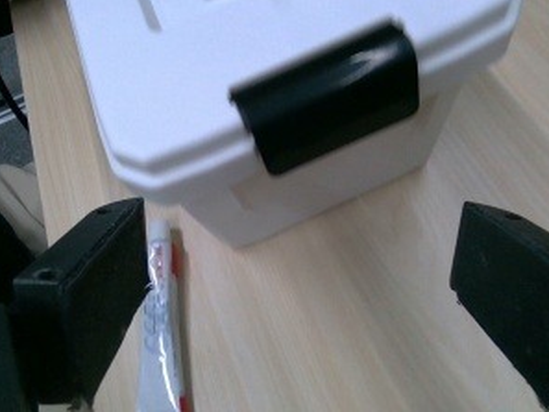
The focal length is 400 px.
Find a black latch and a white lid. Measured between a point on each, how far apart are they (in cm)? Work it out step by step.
Black latch: pixel (311, 108), depth ≈ 14.7 cm
White lid: pixel (185, 30), depth ≈ 16.9 cm
Difference across the image ≈ 6.2 cm
Depth difference = 16.9 - 14.7 = 2.2 cm
Distance = √(difference across the image² + depth difference²) = √(6.2² + 2.2²) = 6.6 cm
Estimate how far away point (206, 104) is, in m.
0.151
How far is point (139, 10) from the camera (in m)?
0.180
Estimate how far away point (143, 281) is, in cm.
9.3
